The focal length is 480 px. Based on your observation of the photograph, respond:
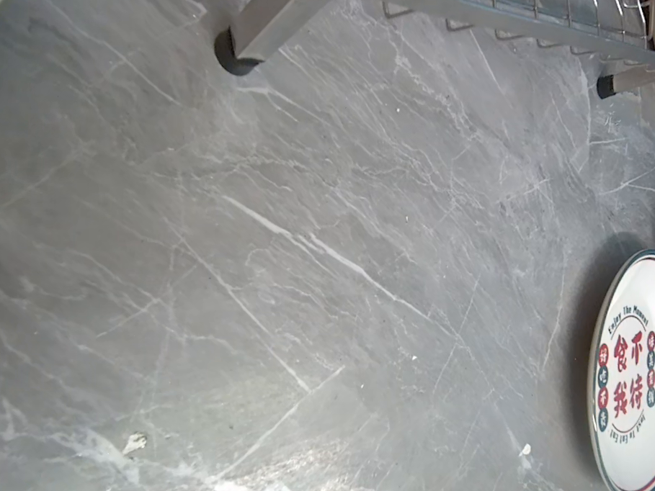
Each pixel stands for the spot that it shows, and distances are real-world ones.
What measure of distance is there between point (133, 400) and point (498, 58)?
0.27m

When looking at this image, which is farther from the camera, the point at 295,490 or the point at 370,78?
the point at 370,78

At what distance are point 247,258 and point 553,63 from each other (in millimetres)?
263

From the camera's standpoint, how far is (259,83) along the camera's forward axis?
214 mm

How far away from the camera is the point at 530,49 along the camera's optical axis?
31.9 centimetres

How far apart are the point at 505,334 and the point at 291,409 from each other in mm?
156

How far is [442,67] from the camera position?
0.27 meters

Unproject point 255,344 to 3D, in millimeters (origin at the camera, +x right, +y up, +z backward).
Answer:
(-28, -39, -208)

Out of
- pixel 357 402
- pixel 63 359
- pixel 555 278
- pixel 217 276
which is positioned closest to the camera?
pixel 63 359

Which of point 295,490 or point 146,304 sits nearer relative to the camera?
point 146,304

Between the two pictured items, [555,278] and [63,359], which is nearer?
[63,359]

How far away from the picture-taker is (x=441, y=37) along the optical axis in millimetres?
273

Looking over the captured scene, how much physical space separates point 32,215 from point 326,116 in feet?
0.39

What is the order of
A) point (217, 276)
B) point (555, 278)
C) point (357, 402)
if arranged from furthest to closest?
1. point (555, 278)
2. point (357, 402)
3. point (217, 276)

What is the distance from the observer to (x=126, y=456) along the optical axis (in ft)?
0.59

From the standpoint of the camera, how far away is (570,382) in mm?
340

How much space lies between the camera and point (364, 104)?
243mm

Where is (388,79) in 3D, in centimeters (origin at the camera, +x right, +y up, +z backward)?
(3.3, 7.8, -25.1)

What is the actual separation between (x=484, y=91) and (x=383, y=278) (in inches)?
5.23

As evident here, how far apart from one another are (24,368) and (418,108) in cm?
20.2

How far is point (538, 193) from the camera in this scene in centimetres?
32.2

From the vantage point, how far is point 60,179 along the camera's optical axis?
17.6 cm

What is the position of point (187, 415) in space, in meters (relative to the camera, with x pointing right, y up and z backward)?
(-0.052, -0.062, -0.192)
